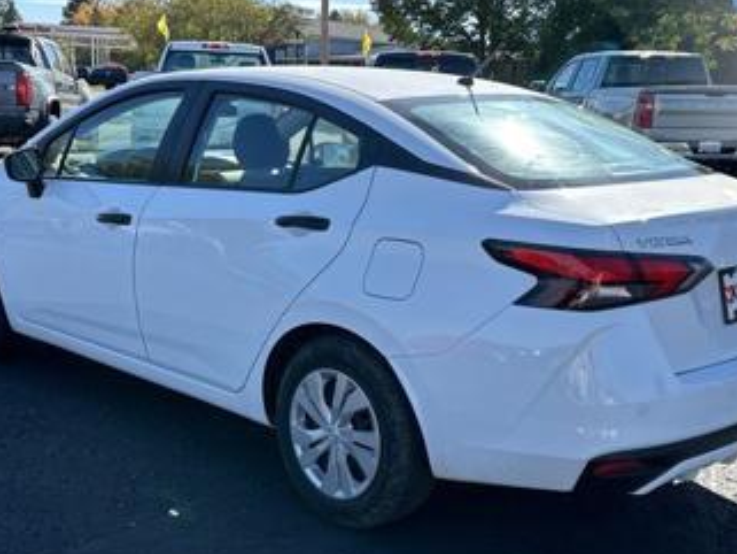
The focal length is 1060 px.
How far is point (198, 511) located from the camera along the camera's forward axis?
3934mm

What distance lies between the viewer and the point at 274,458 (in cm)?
444

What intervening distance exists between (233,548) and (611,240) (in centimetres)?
167

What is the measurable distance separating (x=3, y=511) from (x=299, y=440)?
115 centimetres

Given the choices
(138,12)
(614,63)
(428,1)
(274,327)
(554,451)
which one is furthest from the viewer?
(138,12)

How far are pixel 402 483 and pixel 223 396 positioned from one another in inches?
38.6

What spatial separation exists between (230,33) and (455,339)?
223 ft

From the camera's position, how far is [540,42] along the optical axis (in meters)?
42.2

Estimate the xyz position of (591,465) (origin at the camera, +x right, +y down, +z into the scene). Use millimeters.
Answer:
(671, 568, 3166)

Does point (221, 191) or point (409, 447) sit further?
point (221, 191)

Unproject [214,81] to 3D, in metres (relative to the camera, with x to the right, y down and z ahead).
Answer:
(-0.65, -0.82, 4.48)

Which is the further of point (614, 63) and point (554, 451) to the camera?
point (614, 63)

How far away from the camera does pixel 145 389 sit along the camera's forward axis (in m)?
5.33

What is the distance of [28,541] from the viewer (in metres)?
3.68

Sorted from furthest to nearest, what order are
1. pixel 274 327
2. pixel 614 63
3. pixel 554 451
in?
pixel 614 63 > pixel 274 327 > pixel 554 451

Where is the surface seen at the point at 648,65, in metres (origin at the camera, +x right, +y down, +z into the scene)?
(3.90, -2.94, 14.95)

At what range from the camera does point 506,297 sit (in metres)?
3.22

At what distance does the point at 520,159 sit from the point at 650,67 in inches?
474

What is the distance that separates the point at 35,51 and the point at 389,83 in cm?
1257

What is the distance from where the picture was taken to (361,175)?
3.72m

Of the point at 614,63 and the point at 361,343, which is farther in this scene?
the point at 614,63

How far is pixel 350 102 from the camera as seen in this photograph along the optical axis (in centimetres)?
394

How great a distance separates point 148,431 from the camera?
4.74 metres
